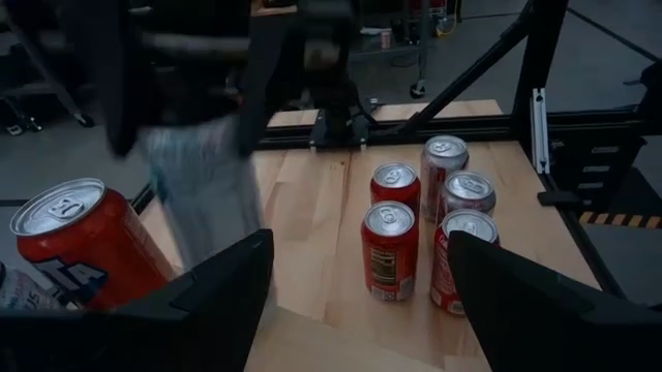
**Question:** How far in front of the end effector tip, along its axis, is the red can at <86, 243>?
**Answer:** ~3.4 inches

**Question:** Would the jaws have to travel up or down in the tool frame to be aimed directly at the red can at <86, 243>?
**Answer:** Down

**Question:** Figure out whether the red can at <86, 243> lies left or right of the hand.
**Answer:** Left

